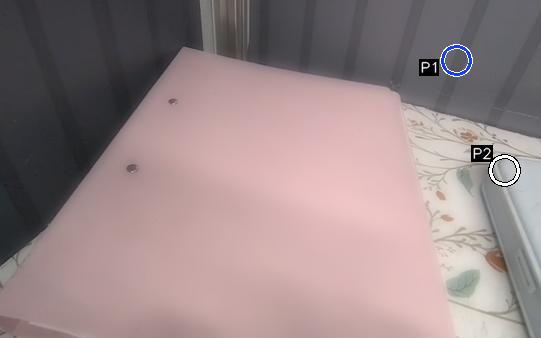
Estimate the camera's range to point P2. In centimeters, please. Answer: 25.5 cm
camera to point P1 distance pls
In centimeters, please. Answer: 37.9 cm
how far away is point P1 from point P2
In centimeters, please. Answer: 16.6 cm
